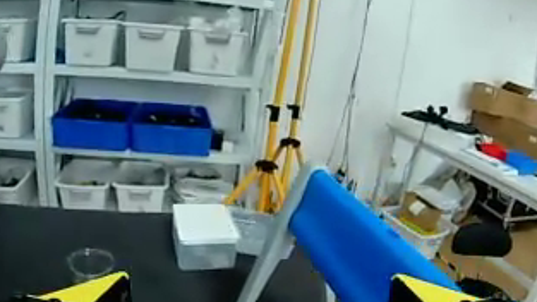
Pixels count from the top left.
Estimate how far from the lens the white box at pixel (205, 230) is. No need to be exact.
It's 61 cm away.
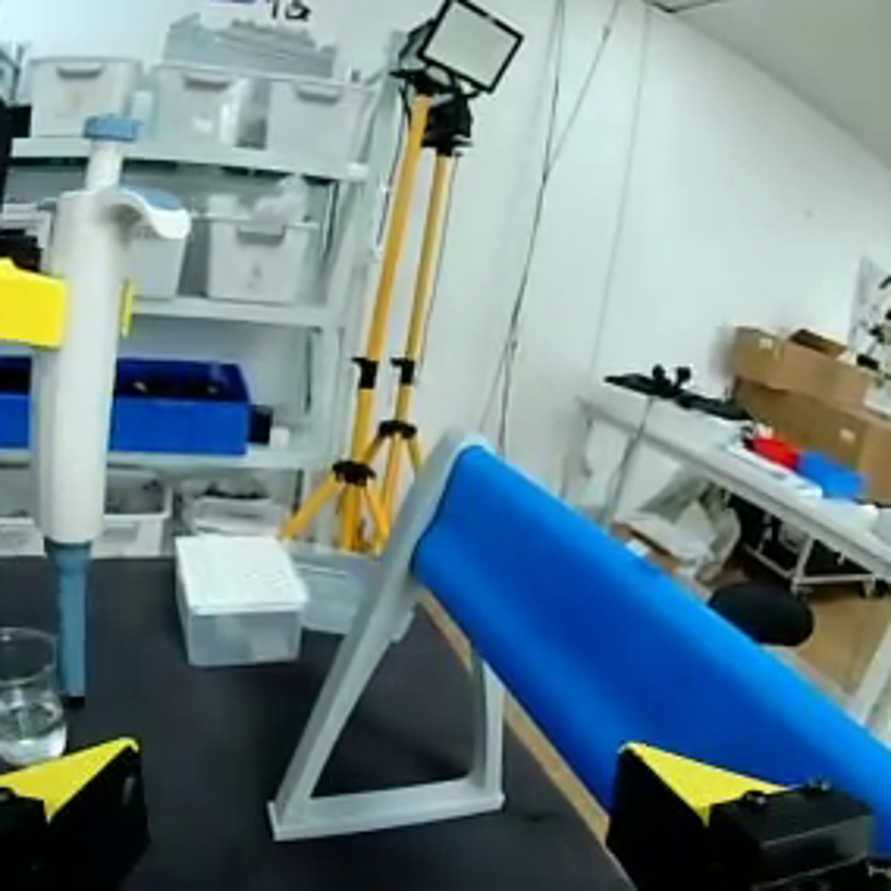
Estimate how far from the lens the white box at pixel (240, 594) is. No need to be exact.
It's 56 cm away.
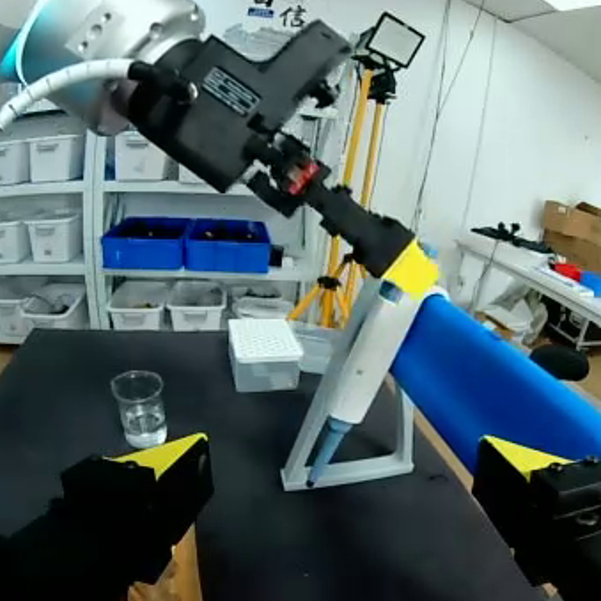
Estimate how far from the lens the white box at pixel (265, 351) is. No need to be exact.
It's 56 cm away.
